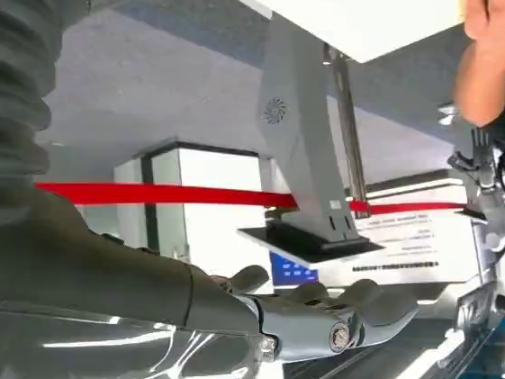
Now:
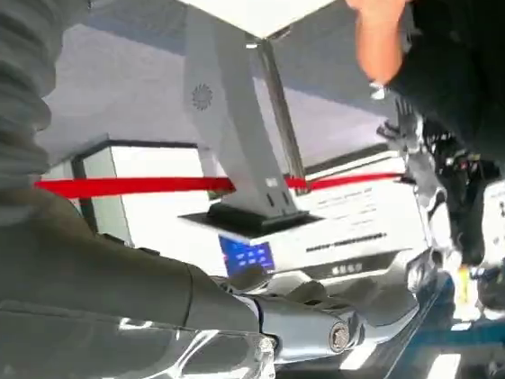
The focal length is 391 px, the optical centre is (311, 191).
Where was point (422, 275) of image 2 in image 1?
[473, 313]
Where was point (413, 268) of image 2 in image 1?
[465, 304]
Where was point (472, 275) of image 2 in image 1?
out of view
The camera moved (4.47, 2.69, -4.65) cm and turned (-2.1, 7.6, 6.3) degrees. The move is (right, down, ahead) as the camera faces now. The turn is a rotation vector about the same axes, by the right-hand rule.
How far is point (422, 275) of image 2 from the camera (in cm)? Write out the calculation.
Match in image 1: (473, 313)
Lens distortion: small
Without the rotation = (473, 313) rotated by (2.1, -7.6, -6.3) degrees = (425, 278)
Shift in x = 425 - 422 = 3 px, too small to triangulate
Estimated depth ≈ 559.9 cm
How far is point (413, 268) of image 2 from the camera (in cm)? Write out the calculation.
Match in image 1: (465, 304)
Lens distortion: small
Without the rotation = (465, 304) rotated by (2.1, -7.6, -6.3) degrees = (417, 270)
Shift in x = 417 - 413 = 4 px, too small to triangulate
Estimated depth ≈ 531.4 cm
